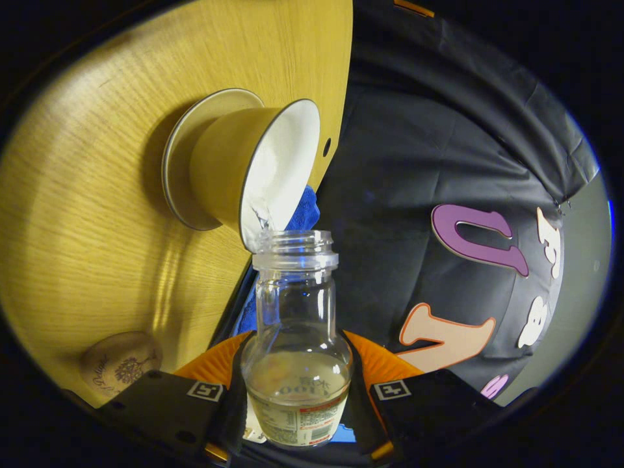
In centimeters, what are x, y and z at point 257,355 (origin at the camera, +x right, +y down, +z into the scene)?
(-2.7, 7.2, 8.8)

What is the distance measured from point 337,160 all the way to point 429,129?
1.017 feet

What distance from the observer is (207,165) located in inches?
3.58

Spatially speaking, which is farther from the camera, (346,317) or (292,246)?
(346,317)

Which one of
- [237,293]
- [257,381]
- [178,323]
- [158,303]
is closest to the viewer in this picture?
[257,381]

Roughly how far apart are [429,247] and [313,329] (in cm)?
50.6

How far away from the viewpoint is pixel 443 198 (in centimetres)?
46.9

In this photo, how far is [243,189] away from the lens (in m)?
0.081

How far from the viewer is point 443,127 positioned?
0.444 meters

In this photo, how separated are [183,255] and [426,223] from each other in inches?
21.18

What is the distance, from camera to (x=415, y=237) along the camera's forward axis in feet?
1.647

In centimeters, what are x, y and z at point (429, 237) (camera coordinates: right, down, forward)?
(31.4, 0.9, 49.0)

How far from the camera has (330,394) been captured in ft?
0.230

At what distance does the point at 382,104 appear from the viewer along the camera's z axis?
50.4cm

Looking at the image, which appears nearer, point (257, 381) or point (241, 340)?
point (257, 381)

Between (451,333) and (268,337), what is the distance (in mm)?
594

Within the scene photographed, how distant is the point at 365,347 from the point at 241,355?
0.072 metres

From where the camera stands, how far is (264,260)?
0.094m

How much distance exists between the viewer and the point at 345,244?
0.562 m

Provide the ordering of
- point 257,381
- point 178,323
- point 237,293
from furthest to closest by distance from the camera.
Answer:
point 237,293 → point 178,323 → point 257,381

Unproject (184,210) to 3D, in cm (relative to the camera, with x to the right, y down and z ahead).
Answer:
(-7.5, -1.6, 10.5)

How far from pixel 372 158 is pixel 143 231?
0.563 m

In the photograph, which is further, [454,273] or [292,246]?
[454,273]
